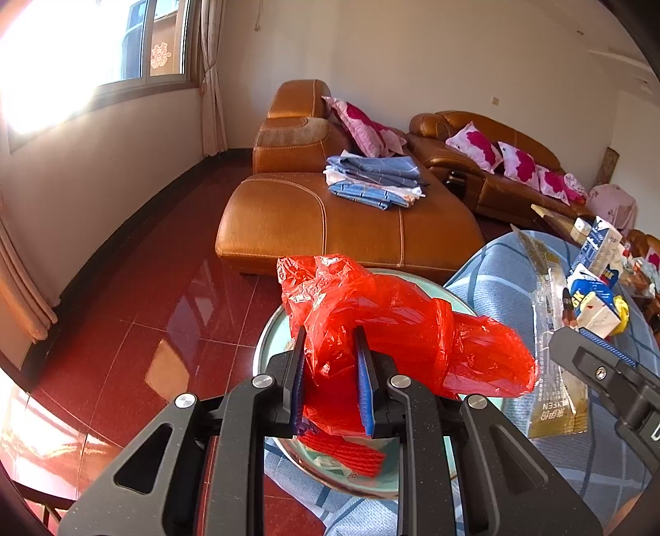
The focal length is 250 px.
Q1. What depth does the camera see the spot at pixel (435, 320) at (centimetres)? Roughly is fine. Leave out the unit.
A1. 11

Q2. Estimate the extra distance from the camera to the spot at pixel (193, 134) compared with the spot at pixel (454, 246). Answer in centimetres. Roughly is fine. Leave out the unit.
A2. 97

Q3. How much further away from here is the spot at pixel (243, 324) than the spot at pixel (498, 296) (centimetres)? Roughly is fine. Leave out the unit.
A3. 66

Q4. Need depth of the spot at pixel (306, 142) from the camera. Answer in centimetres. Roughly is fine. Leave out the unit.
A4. 100

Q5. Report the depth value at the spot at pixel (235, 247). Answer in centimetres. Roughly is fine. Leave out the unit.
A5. 76

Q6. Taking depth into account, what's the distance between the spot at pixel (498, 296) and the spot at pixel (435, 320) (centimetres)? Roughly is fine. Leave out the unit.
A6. 18

